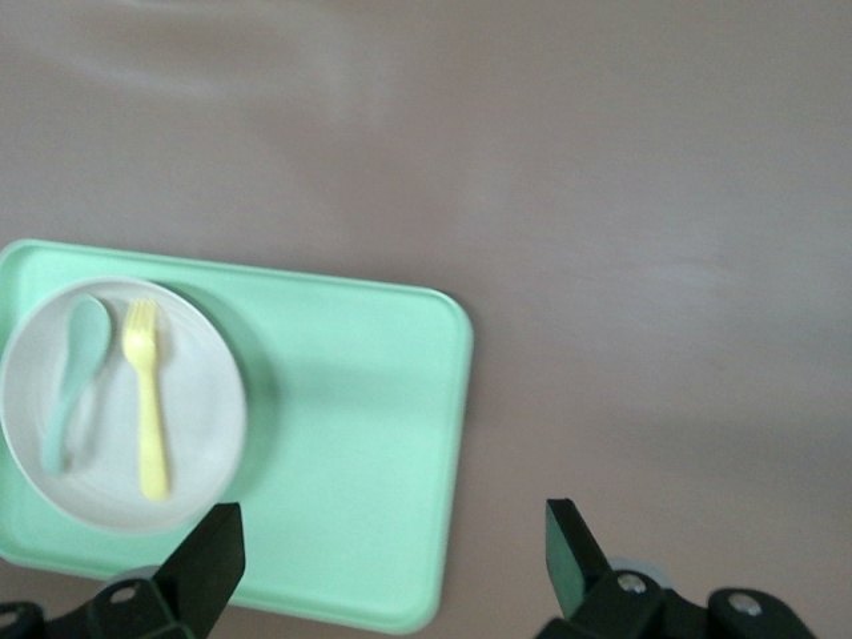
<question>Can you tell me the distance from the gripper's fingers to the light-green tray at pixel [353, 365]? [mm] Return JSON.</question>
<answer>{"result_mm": 233}</answer>
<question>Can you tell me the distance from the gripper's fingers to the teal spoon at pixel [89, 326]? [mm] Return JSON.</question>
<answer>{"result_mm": 345}</answer>
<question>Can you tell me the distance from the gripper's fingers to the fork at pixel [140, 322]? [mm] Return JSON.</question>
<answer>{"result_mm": 320}</answer>
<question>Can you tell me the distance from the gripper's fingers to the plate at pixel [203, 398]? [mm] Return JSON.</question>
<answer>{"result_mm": 290}</answer>
